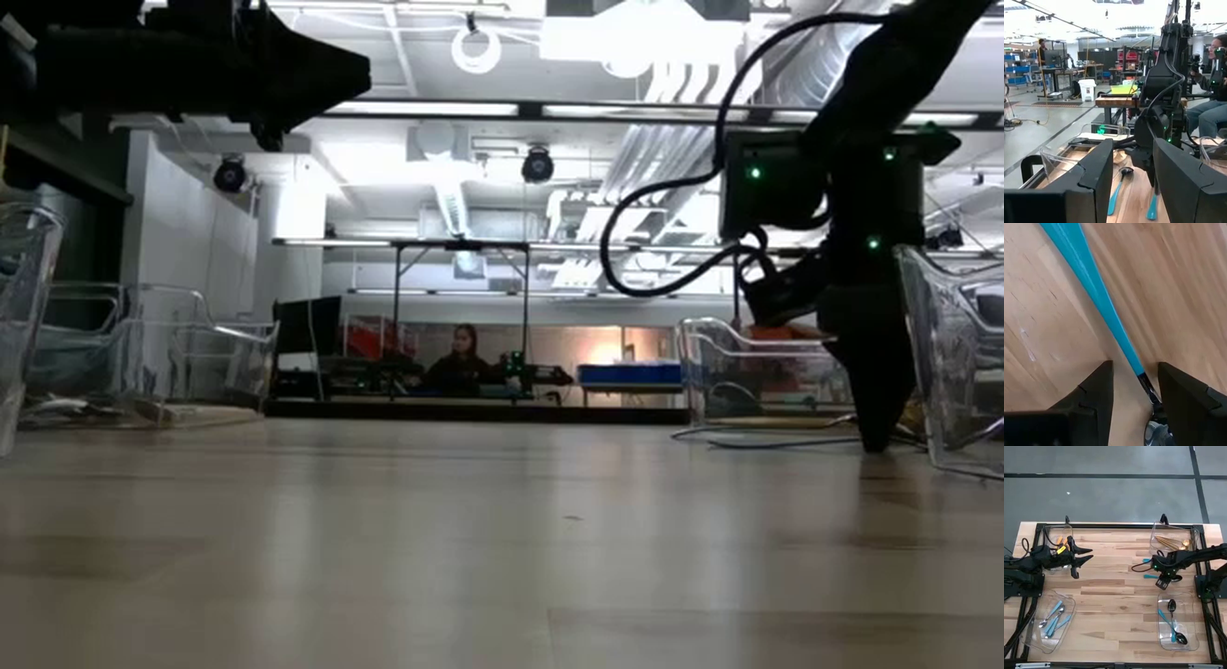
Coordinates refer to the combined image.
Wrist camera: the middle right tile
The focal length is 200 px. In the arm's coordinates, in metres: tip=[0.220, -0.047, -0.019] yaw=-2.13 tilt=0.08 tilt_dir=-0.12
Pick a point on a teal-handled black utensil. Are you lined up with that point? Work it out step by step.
Teal-handled black utensil: pixel (1096, 293)
Going straight down, the gripper lands at: (1141, 368)
Error right in the image ≈ -0.022 m
Error up in the image ≈ 0.041 m
Image right, in the arm's axes = (cos(yaw), sin(yaw)) = (cos(-2.13), sin(-2.13)) = (-0.531, -0.848)
Image up, in the arm's axes = (-sin(yaw), cos(yaw)) = (0.848, -0.531)
Move = error right × image right + error up × image up = -0.022 × (-0.531, -0.848) + 0.041 × (0.848, -0.531) = (0.046, -0.003) m
Goal = tip + move = (0.220, -0.047) + (0.046, -0.003) = (0.266, -0.050) m
Distance to move = √(0.046² + (-0.003)²) = 0.046 m
Lined up (within 0.02 m)? 0.046 ≥ 0.02, so no
